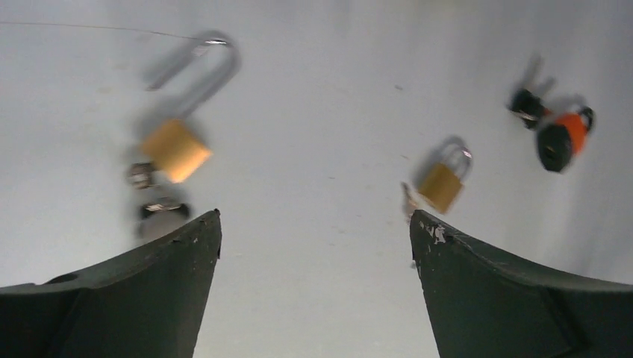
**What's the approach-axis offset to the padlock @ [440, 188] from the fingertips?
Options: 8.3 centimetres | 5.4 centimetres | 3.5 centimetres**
8.3 centimetres

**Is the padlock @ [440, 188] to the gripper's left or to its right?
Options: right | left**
right

